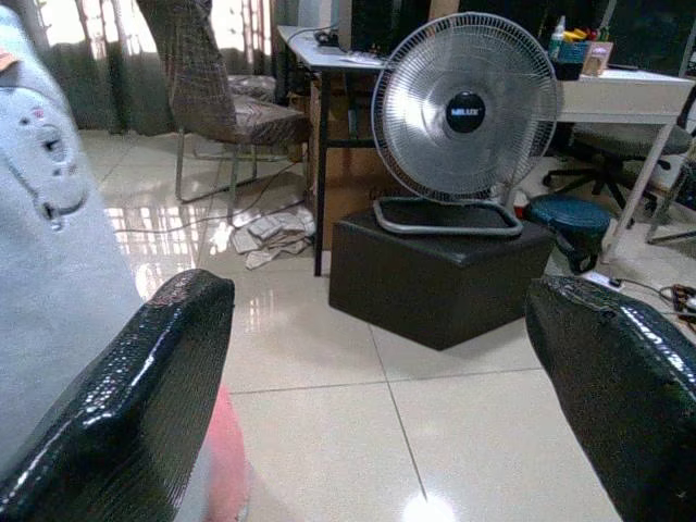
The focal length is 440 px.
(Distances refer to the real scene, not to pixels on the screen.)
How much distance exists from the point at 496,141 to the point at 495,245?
25.1 cm

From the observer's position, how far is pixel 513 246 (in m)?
1.117

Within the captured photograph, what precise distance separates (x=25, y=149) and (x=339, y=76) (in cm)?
108.4

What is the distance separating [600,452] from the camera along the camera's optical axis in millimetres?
79

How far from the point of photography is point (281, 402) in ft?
3.362

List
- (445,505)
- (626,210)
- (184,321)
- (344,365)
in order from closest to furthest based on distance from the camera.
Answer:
(184,321), (445,505), (344,365), (626,210)

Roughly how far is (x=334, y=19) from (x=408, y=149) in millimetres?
858

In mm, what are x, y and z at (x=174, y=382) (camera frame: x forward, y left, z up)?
(69, 27, -19)

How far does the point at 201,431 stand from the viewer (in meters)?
0.086

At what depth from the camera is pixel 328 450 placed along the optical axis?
93.5 centimetres

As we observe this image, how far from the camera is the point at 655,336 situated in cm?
6.9

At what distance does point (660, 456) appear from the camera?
63mm

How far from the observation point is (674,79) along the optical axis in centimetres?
130.7

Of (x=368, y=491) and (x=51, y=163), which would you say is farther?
(x=368, y=491)

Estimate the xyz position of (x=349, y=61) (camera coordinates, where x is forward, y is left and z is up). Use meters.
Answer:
(1.194, -0.005, 0.536)

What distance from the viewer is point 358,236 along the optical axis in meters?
1.145

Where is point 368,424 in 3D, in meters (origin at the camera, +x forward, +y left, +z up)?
(0.989, -0.045, -0.373)

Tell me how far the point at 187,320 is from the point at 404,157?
106.1 centimetres

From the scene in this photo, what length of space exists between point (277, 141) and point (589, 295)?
5.505 feet

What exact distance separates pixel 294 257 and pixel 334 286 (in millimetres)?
309

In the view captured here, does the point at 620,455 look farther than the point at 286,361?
No

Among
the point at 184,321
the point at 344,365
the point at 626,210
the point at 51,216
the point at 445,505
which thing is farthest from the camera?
the point at 626,210

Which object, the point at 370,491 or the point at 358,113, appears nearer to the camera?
the point at 370,491
